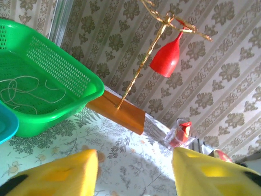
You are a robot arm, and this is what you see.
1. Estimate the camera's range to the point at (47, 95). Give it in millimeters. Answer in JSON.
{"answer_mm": 440}
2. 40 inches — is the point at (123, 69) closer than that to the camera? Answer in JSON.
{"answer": true}
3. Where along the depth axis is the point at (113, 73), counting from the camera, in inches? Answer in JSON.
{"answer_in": 27.6}
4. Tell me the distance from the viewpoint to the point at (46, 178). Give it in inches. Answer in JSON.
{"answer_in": 2.6}
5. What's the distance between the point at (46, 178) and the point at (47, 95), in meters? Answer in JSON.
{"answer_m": 0.425}
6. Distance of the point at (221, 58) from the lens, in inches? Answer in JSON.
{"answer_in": 21.9}
